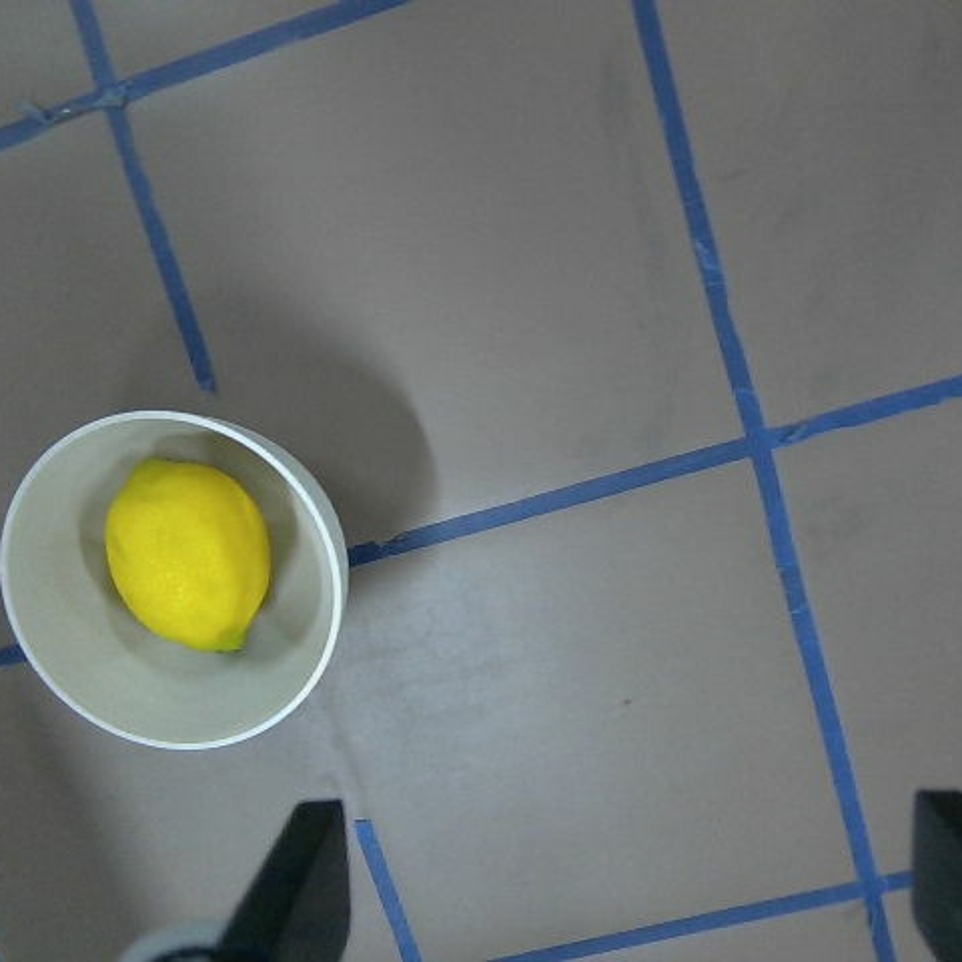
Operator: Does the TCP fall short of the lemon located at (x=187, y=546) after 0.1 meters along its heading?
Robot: Yep.
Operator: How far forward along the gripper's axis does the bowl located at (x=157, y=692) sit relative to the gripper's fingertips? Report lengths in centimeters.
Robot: 26.6 centimeters.
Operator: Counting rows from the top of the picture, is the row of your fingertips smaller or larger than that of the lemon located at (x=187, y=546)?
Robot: Larger.
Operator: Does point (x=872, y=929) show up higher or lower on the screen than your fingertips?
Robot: Lower.
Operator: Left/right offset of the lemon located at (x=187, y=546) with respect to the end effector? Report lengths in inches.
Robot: Left: 6.8 inches.
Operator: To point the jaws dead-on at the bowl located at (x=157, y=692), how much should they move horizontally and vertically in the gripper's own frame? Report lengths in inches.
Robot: Left: 7.8 inches, down: 2.8 inches.
